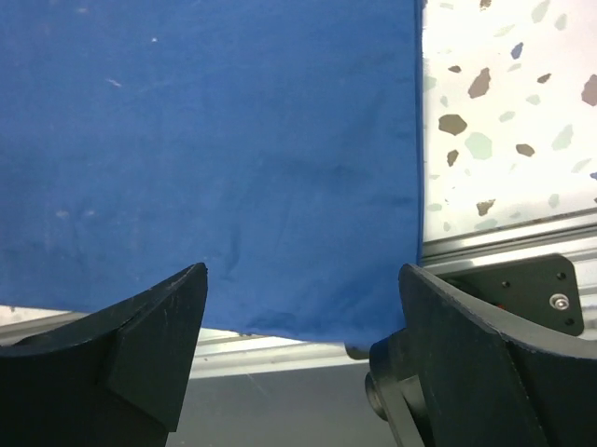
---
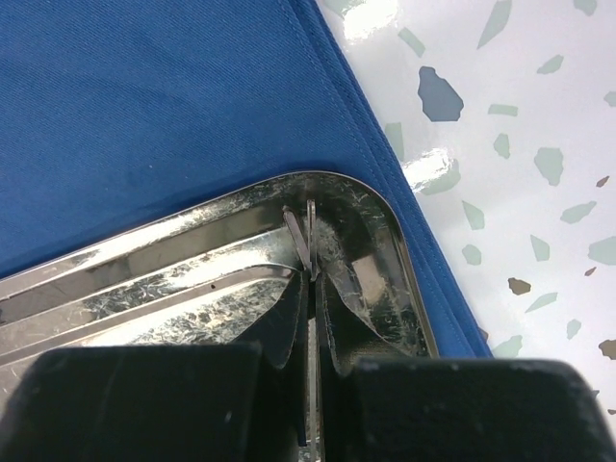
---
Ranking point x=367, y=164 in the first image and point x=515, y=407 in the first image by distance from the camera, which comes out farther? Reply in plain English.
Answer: From the camera's viewpoint, the farther of point x=367, y=164 in the first image and point x=515, y=407 in the first image is point x=367, y=164 in the first image.
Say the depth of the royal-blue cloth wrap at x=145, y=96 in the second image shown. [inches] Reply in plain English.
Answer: From the look of it, the royal-blue cloth wrap at x=145, y=96 in the second image shown is 4.8 inches from the camera.
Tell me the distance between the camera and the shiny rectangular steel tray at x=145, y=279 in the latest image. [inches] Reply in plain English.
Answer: From the look of it, the shiny rectangular steel tray at x=145, y=279 in the latest image is 5.8 inches from the camera.
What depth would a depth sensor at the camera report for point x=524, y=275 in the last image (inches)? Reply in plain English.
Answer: The range from the camera to point x=524, y=275 in the last image is 6.4 inches.
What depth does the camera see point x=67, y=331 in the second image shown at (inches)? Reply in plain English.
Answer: The z-distance from the camera to point x=67, y=331 in the second image shown is 6.2 inches.
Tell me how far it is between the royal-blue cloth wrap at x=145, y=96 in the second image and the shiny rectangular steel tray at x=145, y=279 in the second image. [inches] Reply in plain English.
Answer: The distance of the royal-blue cloth wrap at x=145, y=96 in the second image from the shiny rectangular steel tray at x=145, y=279 in the second image is about 2.7 inches.
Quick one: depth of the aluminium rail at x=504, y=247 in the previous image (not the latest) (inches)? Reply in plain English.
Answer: Seen from the camera, the aluminium rail at x=504, y=247 in the previous image (not the latest) lies at a depth of 11.8 inches.
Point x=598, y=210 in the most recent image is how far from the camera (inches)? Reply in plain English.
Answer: Looking through the camera, point x=598, y=210 in the most recent image is about 5.9 inches away.
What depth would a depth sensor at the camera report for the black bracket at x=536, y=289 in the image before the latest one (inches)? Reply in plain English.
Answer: From the lens, the black bracket at x=536, y=289 in the image before the latest one is about 11.7 inches away.
